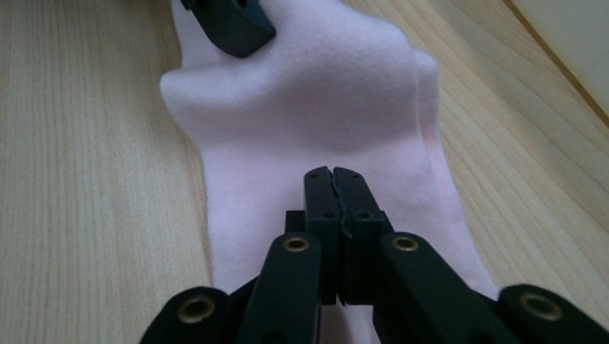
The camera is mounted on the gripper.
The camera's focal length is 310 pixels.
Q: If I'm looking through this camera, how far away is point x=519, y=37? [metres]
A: I'd say 0.164 m.
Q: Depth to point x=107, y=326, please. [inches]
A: 3.7 in or so.
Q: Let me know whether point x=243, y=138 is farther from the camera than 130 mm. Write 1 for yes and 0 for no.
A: 0
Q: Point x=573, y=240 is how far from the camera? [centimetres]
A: I'd estimate 11.6 cm.
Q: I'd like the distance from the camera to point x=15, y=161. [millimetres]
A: It's about 116 mm away.
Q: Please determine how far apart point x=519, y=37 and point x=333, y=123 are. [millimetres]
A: The distance is about 137 mm.
